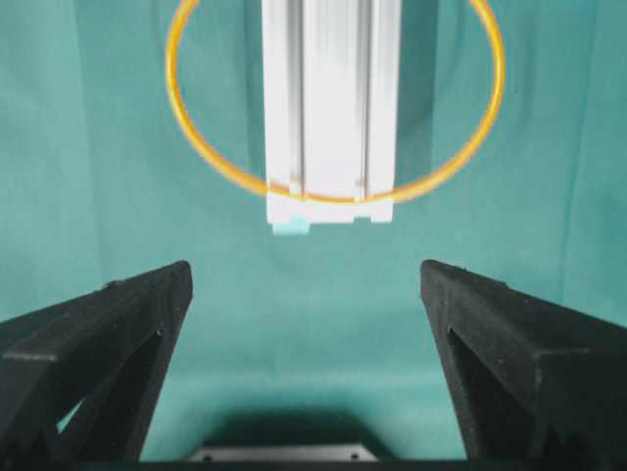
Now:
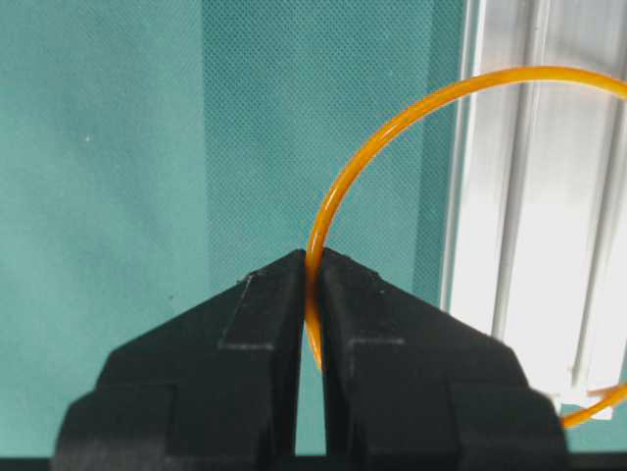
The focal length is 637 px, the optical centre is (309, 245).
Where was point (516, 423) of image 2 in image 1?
on the gripper
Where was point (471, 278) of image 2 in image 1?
[278, 96]
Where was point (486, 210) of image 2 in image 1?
[282, 38]
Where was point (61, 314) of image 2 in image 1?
out of view
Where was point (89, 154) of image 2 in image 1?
out of view
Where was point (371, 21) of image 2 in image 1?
out of view
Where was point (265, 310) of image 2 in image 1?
on the gripper
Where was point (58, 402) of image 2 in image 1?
out of view
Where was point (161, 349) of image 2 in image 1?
on the gripper
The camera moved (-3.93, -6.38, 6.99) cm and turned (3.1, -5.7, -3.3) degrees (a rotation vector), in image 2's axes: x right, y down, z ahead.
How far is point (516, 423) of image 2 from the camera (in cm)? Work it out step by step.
In image 1: it moves with the camera, so can't triangulate
Estimated depth ≈ 7.0 cm
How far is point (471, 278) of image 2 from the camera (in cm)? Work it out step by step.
In image 1: (278, 96)
Lens distortion: small
Without the rotation = (278, 96) rotated by (-3.1, 5.7, 3.3) degrees = (349, 132)
Disparity in y = 132 - 278 = -146 px
Pixels from centre = 132 - 245 = -113 px
Depth = (focal length × move down - pixels from centre × move ahead) / disparity = (637 × (-6.38) - (-113) × 6.99) / (-146) = (-4064.06 - (-789.87)) / (-146) = -3274.19 / (-146) = 22.4 cm
